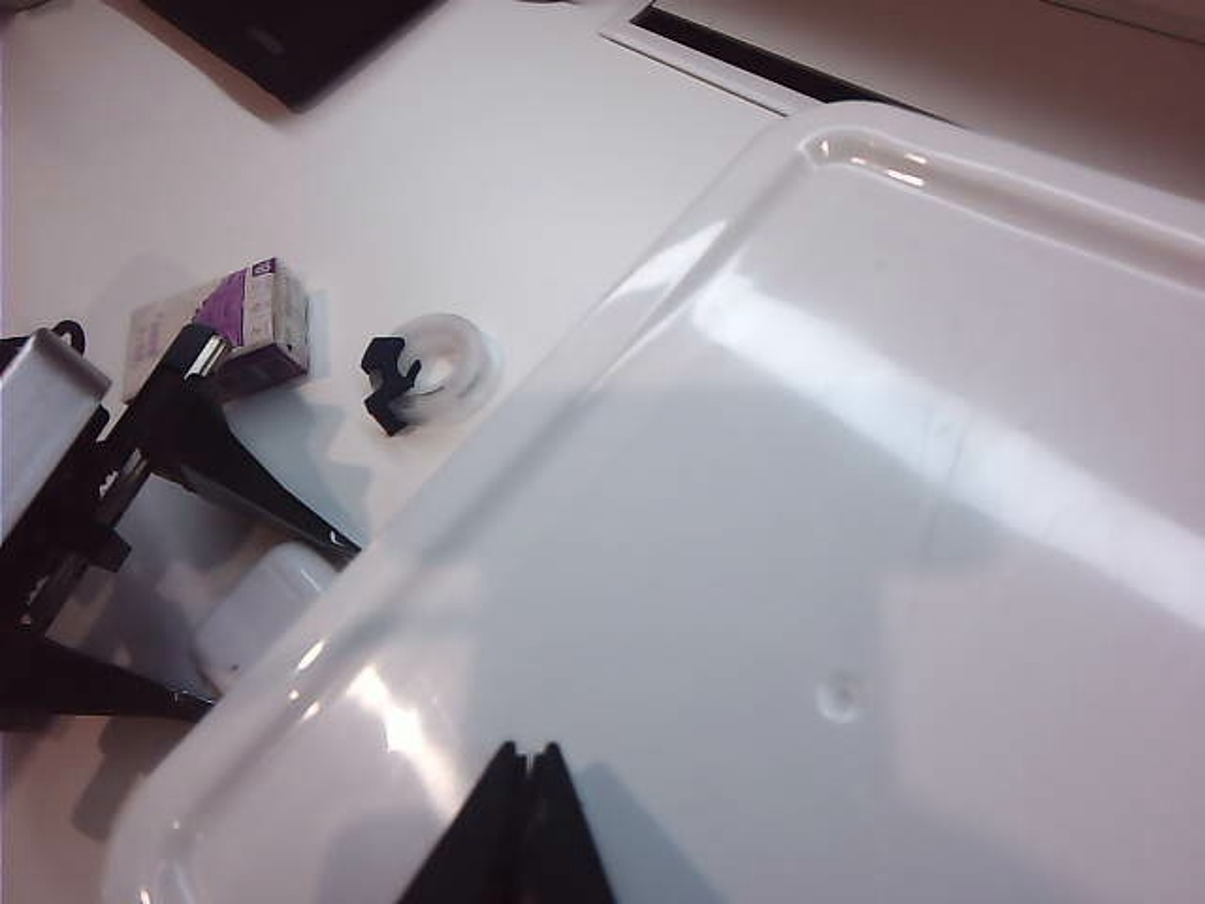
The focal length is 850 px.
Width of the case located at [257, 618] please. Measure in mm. 25
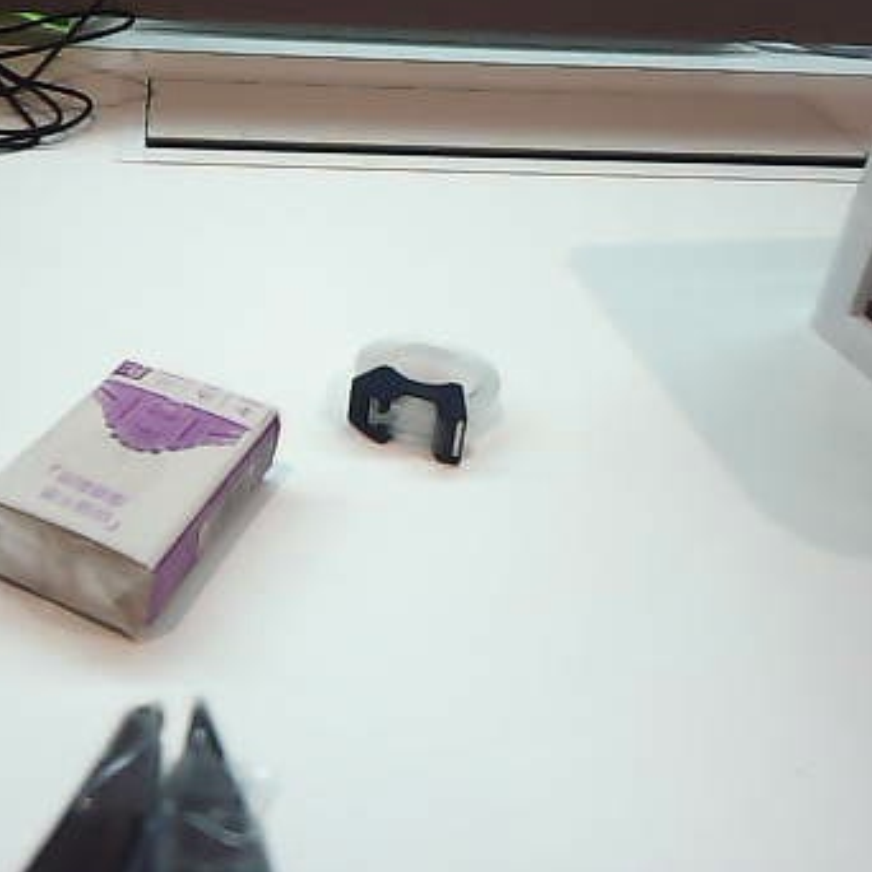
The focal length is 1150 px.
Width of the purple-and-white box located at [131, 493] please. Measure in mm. 58
